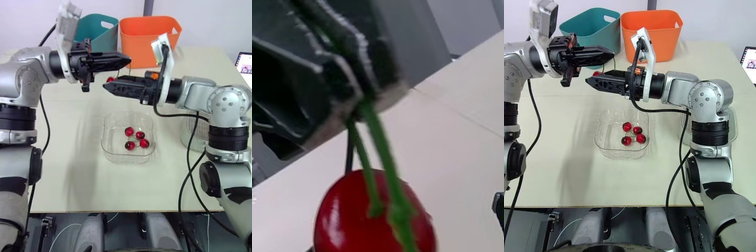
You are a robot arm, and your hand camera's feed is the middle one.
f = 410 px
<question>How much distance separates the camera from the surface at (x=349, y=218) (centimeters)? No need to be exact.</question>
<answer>8 cm</answer>
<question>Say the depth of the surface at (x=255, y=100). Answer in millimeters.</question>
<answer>101 mm</answer>
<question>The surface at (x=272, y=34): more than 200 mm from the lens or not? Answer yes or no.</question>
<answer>No</answer>
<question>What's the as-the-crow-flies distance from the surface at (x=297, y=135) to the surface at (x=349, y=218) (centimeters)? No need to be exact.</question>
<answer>2 cm</answer>
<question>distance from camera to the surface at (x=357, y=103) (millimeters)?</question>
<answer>69 mm</answer>
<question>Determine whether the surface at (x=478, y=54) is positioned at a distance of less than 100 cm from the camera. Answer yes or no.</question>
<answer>Yes</answer>
